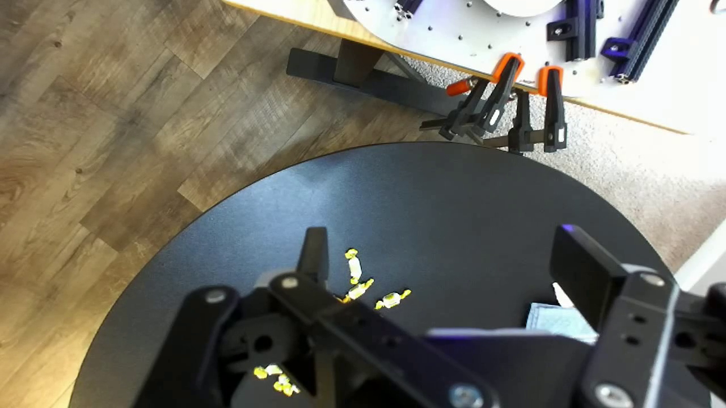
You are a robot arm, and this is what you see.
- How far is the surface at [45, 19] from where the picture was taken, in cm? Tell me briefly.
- Seen from the camera, the surface at [45, 19] lies at a depth of 127.1 cm.
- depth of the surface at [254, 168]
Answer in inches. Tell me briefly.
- The z-distance from the camera to the surface at [254, 168] is 55.9 in.
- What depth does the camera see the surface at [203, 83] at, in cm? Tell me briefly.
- Measured from the camera, the surface at [203, 83] is 135.9 cm away.
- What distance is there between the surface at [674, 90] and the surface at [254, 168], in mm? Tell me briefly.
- The Euclidean distance from the surface at [674, 90] to the surface at [254, 168] measures 1168 mm.
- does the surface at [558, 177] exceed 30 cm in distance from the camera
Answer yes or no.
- Yes.
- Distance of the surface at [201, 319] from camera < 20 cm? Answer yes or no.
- Yes.
